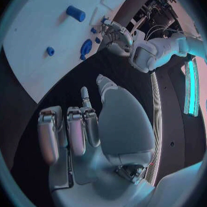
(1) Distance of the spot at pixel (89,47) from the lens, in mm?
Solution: 213 millimeters.
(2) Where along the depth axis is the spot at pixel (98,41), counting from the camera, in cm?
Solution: 23.9 centimeters.
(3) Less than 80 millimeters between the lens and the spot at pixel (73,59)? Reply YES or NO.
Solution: NO.
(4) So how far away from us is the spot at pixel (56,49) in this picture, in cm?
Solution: 10.3 centimeters.
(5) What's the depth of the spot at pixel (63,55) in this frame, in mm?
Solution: 143 millimeters.
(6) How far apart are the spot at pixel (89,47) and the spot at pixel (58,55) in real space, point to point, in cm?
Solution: 13.6 centimeters.
